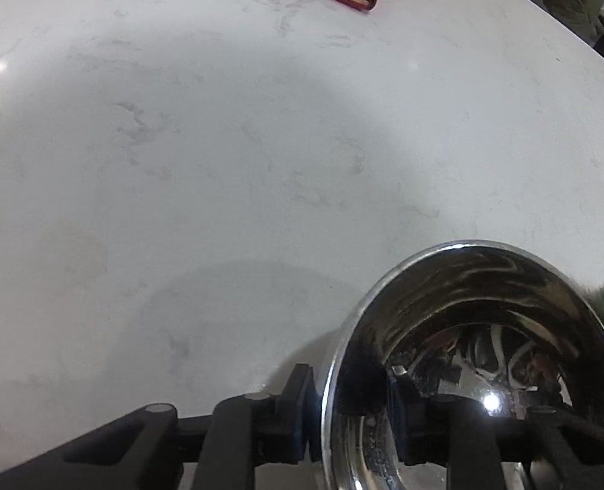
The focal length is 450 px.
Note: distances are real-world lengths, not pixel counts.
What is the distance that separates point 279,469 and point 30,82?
22.2 centimetres

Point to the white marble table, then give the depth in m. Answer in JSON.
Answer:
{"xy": [156, 128], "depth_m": 0.206}

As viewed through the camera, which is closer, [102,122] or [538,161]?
[102,122]

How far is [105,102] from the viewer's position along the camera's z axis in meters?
0.205

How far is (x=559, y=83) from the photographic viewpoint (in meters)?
0.351

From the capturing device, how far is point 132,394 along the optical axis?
152mm

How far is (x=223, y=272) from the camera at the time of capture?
18.3cm

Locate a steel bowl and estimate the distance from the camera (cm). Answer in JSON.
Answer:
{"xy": [478, 316], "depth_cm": 16.1}

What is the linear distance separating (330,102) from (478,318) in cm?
14.6

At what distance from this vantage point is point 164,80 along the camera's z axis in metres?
0.221

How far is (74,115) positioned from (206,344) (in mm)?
131

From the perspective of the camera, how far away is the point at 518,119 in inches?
11.65

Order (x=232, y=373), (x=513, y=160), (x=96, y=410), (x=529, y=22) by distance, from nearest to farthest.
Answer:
(x=96, y=410), (x=232, y=373), (x=513, y=160), (x=529, y=22)

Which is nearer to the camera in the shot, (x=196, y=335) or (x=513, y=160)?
(x=196, y=335)

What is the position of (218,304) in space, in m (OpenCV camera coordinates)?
(-0.033, 0.023, 0.177)

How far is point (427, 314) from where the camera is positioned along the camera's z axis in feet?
0.511

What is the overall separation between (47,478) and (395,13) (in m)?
0.352

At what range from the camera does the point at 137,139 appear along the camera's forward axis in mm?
201

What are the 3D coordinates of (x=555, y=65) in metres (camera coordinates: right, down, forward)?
(0.241, -0.180, 0.367)
